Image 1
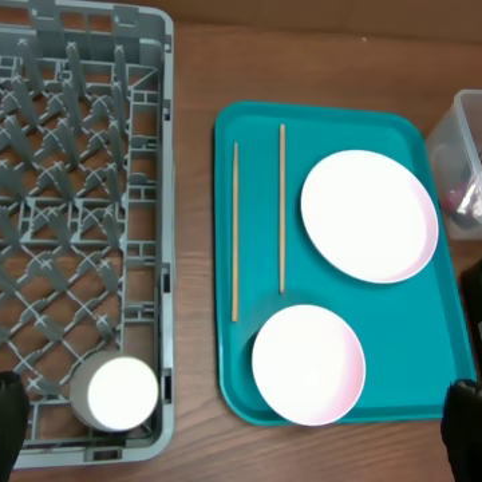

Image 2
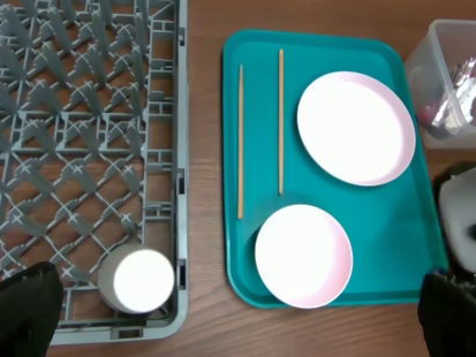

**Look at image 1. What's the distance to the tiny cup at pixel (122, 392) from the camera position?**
0.347 metres

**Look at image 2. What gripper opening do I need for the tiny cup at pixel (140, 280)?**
0.072 metres

